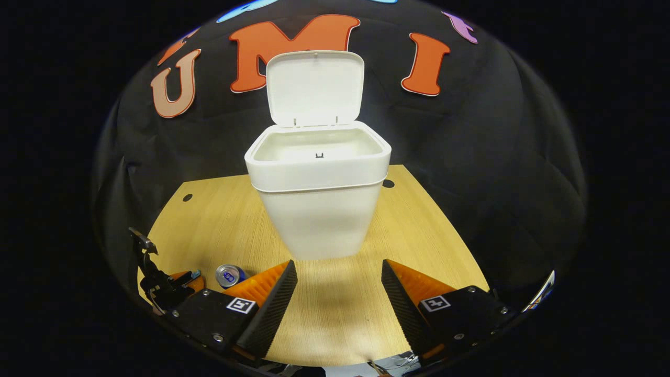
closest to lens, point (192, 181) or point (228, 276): point (228, 276)
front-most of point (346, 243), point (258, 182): point (258, 182)
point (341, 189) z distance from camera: 0.211 metres
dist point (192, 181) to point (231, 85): 0.558 metres
